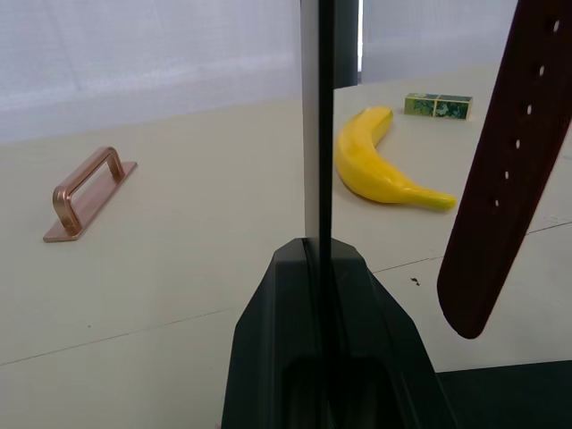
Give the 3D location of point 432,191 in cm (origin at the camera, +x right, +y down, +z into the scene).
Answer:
(11.0, -1.9, 25.4)

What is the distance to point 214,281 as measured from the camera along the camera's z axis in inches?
8.72

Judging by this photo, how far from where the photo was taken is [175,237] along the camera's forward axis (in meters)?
0.270

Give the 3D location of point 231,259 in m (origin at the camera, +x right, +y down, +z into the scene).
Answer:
(-0.034, 0.028, 0.237)

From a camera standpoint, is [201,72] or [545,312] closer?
[545,312]

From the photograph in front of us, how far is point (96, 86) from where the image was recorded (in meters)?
0.611

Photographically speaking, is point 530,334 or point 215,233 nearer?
point 530,334

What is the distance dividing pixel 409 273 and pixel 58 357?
198 millimetres

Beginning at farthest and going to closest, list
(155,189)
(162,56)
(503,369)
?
(162,56)
(155,189)
(503,369)

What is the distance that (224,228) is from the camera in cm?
27.0

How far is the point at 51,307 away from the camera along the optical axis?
218mm

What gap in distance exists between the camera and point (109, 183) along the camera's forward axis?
13.88 inches

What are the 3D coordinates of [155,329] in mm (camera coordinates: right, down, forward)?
(-69, 61, 193)

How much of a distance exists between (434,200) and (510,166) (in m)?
0.174

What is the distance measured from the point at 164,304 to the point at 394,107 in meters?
0.380

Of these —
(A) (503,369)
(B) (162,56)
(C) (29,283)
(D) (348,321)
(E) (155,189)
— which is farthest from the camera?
(B) (162,56)

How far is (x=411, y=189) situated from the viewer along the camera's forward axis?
0.253m

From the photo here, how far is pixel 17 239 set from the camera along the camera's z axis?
11.37 inches

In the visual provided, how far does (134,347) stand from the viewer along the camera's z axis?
183 millimetres

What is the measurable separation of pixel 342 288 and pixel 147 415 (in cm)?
13.0

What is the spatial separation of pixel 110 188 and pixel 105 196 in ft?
0.054

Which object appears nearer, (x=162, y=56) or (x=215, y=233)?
(x=215, y=233)

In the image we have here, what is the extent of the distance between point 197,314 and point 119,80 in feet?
1.848
